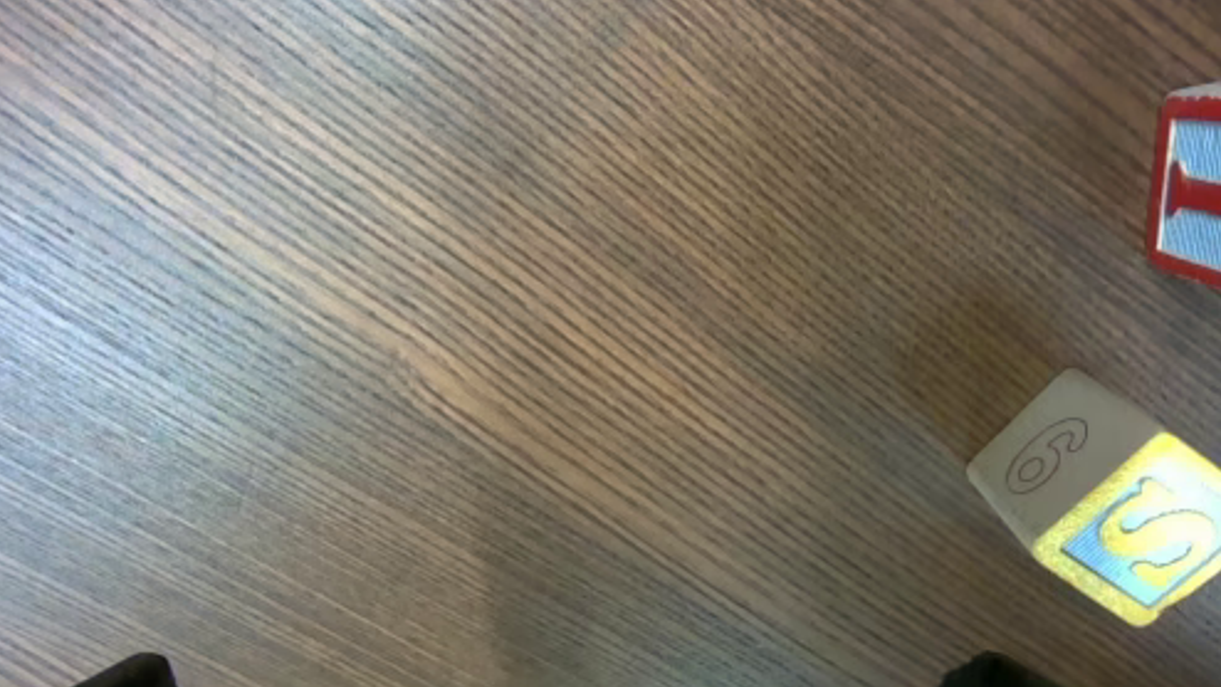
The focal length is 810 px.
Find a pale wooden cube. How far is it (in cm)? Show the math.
Pixel: (1120, 507)
Opposite edges: (1060, 577), (1168, 435)
Size in the image = √((1168 − 1060)² + (577 − 435)²) = 178 px
True size ≈ 3.0 cm
Distance from the camera = focal length × true size ÷ size in the image = 810 × 3.0 ÷ 178 = 13.7 cm
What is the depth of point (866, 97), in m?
0.141
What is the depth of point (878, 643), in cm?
18.6
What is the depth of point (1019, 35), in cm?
13.5
